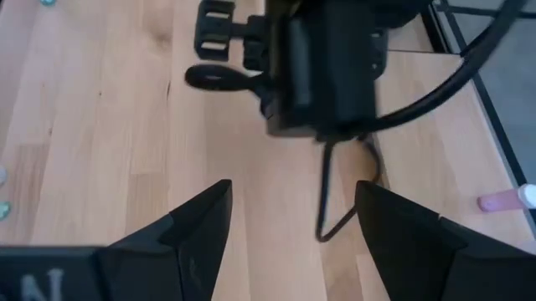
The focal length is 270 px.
Q: Forward distance along the approach axis, fingertips to the bottle at (x=514, y=199)? Report lengths in cm. Return JSON.
A: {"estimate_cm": 18.1}
Q: If the end effector travels 40 cm straight along where it's pointed, does it stop short of the white cap at (x=528, y=189)? Return JSON.
A: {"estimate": false}
Q: Relative to the gripper, how far over to the left or right is the bottle at (x=514, y=199)? Report lengths in cm. Return JSON. Positive means left.
A: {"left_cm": -28.0}
Q: Does the white cap at (x=528, y=189) lie on the left-hand or right-hand side of the gripper? Return JSON.
A: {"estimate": "right"}
Q: Given the wrist camera frame, should the end effector be moved up or down to point directly at the bottle at (x=514, y=199)? Return JSON.
A: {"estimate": "down"}
